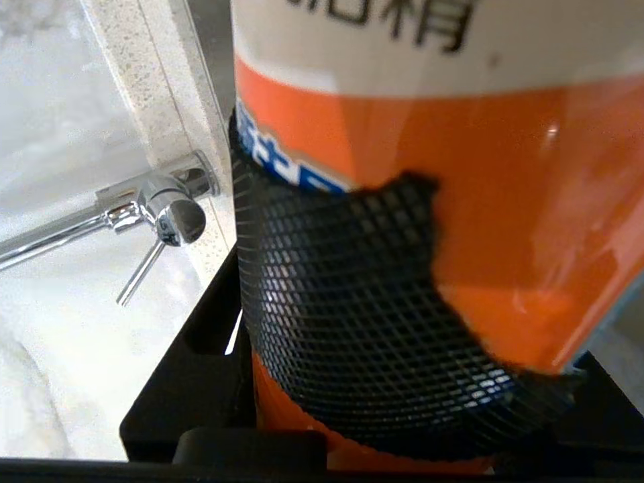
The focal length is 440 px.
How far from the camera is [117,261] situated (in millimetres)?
483

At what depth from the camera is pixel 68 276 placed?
1.514ft

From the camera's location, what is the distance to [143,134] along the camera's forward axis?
1.399ft

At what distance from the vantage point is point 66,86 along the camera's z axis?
0.38 meters

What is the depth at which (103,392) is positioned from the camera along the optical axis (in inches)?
22.13

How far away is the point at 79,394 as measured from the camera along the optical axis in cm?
54.5

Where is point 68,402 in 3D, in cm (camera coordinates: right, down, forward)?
(-31.7, 20.1, 54.1)

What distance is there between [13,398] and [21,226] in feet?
0.76

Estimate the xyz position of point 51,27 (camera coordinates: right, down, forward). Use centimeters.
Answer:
(-22.0, -17.4, 35.5)

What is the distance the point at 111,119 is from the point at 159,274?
0.626ft

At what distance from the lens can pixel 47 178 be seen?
0.40 meters

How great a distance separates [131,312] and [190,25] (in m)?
0.34

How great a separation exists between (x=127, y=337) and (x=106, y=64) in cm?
31.9

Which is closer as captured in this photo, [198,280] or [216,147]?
[216,147]

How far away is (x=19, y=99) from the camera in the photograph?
36.6 centimetres

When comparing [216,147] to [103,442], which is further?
[103,442]

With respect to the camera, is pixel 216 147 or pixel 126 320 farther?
pixel 126 320

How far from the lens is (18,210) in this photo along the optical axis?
0.40 m

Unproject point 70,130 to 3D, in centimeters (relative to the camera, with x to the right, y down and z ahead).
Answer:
(-22.8, -10.1, 39.6)

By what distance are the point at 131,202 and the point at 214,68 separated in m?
0.14
